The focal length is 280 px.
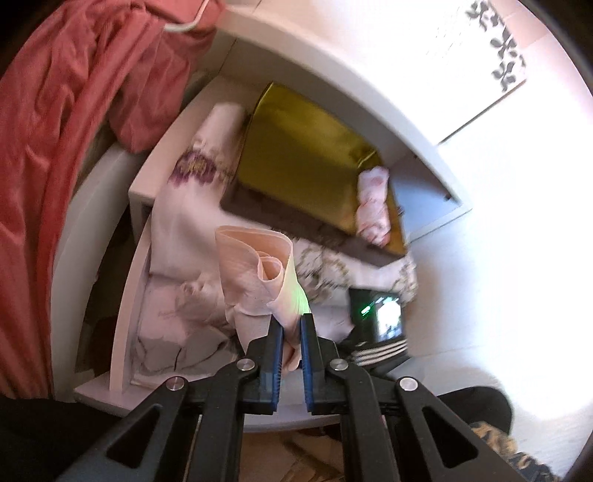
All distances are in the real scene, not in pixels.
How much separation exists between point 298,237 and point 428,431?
29.0cm

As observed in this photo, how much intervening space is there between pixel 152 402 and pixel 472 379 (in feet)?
1.819

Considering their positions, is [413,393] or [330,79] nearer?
[413,393]

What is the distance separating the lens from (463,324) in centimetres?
42.7

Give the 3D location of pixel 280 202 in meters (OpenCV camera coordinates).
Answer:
(-0.008, -0.068, 0.268)

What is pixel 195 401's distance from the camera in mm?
62

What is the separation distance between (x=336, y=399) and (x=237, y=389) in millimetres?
28

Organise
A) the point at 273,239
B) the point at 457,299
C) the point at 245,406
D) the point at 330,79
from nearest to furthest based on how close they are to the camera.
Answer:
the point at 245,406
the point at 273,239
the point at 330,79
the point at 457,299

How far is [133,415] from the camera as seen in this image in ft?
0.170

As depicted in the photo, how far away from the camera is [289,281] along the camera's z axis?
10.8 cm

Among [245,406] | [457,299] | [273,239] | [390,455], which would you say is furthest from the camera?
[457,299]

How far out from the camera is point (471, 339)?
0.405m

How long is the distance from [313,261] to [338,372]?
27.5cm

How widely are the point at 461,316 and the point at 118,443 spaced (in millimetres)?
569

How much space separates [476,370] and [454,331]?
0.103 meters

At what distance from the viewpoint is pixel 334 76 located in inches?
9.52

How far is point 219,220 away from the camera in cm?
27.5

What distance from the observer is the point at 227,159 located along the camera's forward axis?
0.303m

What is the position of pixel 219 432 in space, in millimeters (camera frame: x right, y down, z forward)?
(-16, 39, 49)

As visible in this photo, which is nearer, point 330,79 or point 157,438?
point 157,438

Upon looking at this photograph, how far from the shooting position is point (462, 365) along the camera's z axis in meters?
0.407

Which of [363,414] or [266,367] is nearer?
[363,414]

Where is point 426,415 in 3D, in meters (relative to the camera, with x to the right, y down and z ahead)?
(0.039, 0.042, 0.054)
